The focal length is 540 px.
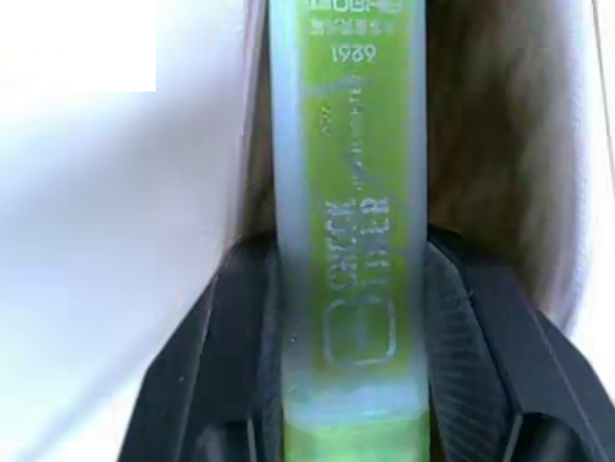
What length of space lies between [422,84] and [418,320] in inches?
1.56

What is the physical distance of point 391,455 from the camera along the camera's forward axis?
0.298 ft

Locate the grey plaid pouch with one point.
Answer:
[494,120]

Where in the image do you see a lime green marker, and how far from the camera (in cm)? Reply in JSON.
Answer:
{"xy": [345, 161], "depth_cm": 8.6}

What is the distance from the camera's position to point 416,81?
0.291 ft

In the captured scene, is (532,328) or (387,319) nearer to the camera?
(532,328)

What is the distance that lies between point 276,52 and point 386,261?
0.125ft

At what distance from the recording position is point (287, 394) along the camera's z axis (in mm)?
88

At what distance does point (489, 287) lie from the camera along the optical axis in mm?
72

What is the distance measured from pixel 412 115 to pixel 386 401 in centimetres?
4.7

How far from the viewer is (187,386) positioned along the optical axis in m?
0.062

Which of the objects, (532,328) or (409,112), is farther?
(409,112)

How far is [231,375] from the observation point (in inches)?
2.45

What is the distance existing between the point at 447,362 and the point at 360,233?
0.93 inches

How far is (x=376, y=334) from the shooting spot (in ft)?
0.292

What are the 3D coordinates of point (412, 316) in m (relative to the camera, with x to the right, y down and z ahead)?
(0.017, 0.014, 0.089)

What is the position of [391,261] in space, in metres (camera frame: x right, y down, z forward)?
(0.014, 0.005, 0.088)

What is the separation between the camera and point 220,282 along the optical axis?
75mm
